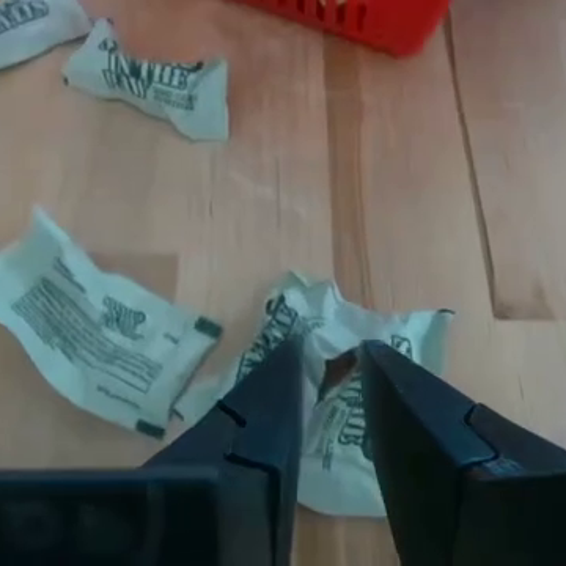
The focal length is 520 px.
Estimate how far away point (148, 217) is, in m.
0.149
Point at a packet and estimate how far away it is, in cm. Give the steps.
Position in the image: (117, 346)
Edge pixels: (46, 380), (113, 275)
Span in the image = sqrt((113 - 46)**2 + (380 - 275)**2) = 125 px
Actual span ~ 3.0 cm
Distance = focal length * actual span / span in the image = 520 * 3.0 / 125 = 12.5 cm
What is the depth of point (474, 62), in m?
0.178
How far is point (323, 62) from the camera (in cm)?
17.4
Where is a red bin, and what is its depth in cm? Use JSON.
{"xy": [393, 24], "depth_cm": 16.3}
